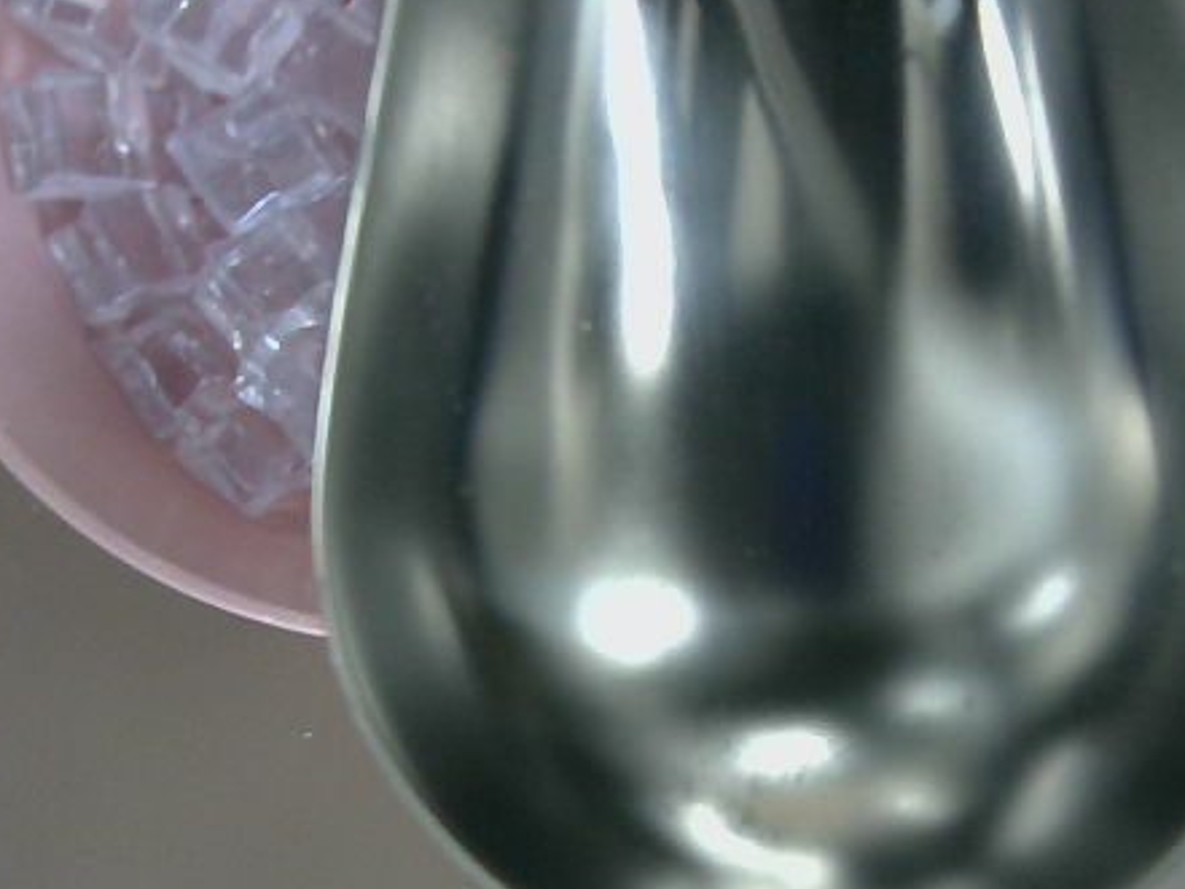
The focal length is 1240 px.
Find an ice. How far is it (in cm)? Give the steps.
Position in the image: (73, 124)
Opposite edges: (3, 136), (147, 127)
Size in the image = sqrt((147 - 3)^2 + (136 - 127)^2) = 144 px
True size: about 2.7 cm
Depth = focal length * true size / size in the image = 1240 * 2.7 / 144 = 23.2 cm
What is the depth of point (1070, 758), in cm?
14.4
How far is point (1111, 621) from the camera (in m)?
0.14
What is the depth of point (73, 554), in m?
0.30
